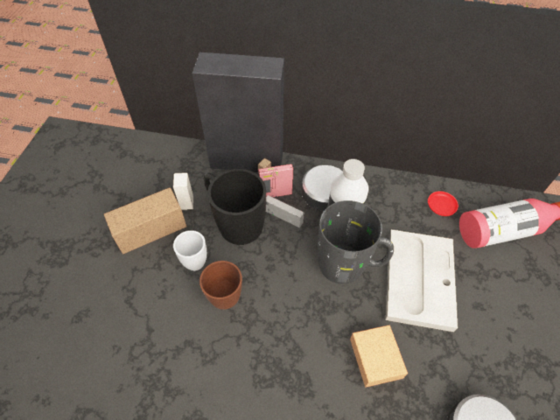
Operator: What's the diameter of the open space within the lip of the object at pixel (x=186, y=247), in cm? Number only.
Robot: 4.4
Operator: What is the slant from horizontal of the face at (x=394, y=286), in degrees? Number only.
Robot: 1
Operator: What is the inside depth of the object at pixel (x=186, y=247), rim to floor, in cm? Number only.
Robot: 5.5
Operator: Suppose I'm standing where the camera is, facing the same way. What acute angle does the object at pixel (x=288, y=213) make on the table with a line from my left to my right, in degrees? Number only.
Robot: 30
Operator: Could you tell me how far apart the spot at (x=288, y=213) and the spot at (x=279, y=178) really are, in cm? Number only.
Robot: 6.3
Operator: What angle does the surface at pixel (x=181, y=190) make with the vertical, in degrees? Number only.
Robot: 2
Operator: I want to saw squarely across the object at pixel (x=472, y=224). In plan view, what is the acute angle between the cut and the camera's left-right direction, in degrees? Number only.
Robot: 76
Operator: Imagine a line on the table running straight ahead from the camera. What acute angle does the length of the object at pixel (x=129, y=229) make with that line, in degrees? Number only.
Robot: 61
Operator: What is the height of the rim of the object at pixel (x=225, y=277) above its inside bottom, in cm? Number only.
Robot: 5.0
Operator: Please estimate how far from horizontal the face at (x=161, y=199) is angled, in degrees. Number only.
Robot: 0
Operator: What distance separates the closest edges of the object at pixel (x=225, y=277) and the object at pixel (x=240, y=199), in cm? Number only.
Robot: 5.5
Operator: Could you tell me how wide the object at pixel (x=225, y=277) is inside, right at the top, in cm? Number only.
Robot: 5.7
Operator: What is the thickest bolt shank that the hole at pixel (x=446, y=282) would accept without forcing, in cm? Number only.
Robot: 1.3
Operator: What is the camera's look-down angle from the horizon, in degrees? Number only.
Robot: 55
